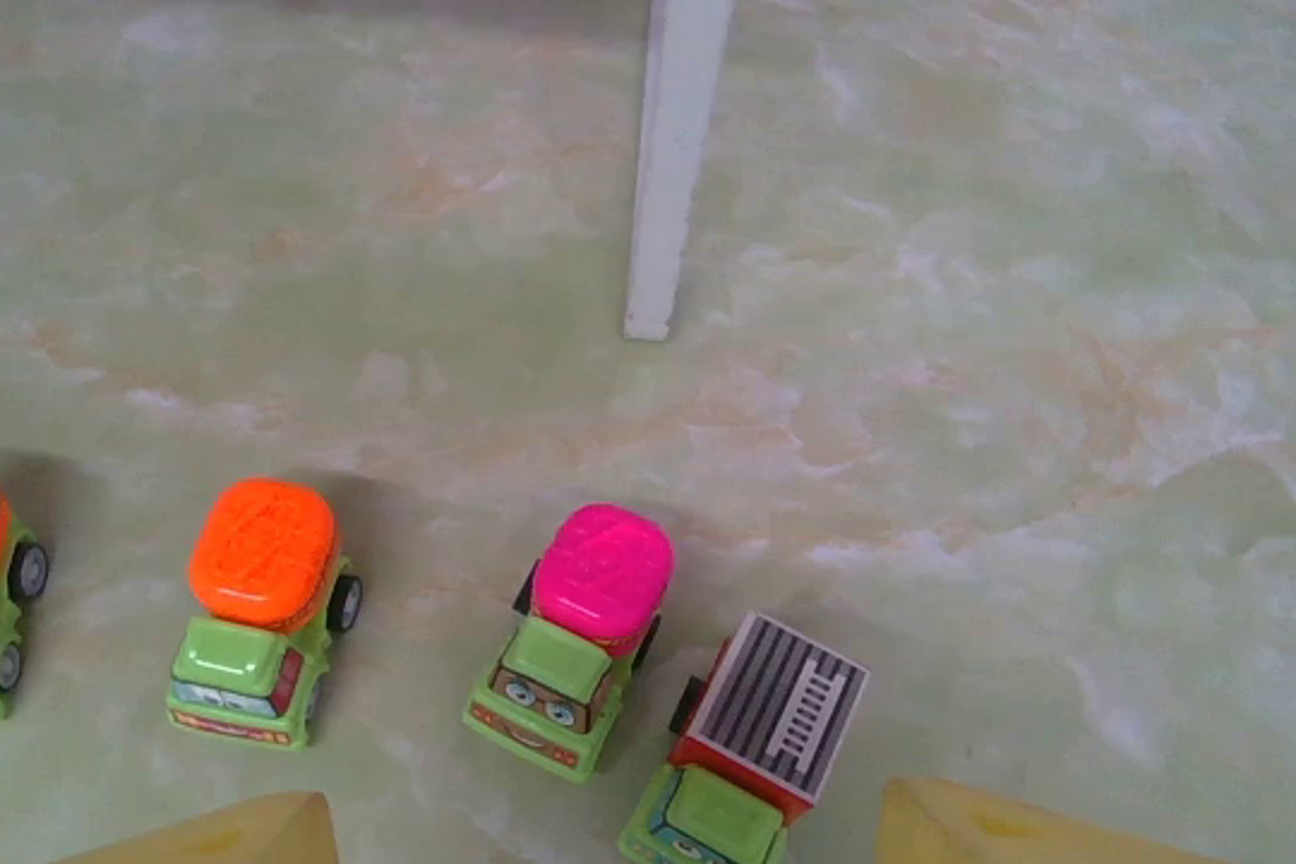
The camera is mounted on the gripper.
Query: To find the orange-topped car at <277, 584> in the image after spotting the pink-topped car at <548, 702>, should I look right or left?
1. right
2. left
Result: 2. left
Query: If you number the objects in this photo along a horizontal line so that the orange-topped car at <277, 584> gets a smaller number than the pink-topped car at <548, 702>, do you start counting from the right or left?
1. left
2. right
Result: 1. left
